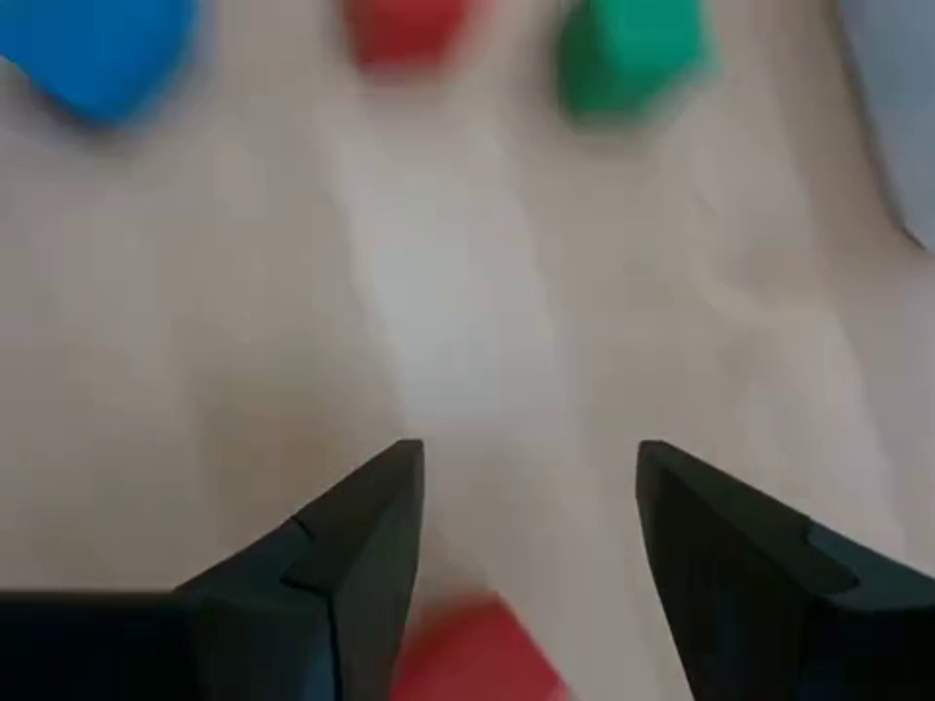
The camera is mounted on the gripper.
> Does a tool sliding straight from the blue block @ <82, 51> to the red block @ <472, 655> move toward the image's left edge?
No
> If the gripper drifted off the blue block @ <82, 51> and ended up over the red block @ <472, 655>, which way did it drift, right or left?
Right
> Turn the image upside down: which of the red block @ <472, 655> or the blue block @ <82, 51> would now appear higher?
The red block
